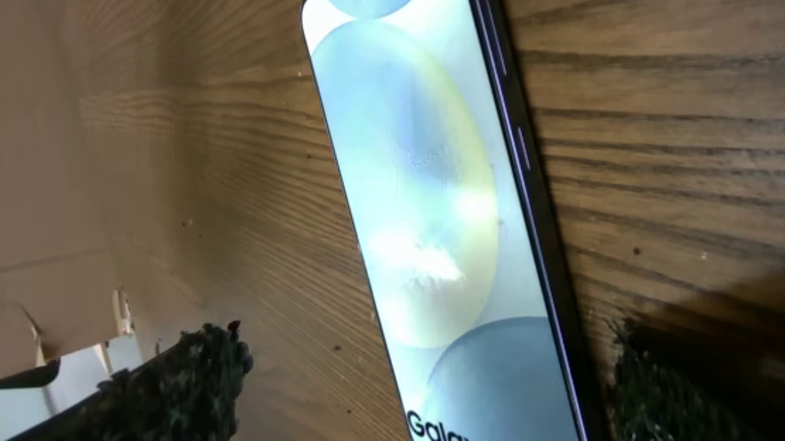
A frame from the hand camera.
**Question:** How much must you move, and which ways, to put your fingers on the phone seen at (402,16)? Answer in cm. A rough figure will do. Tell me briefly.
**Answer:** 1 cm left, 6 cm up and 5 cm forward in the gripper frame.

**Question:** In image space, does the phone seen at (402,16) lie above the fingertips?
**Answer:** Yes.

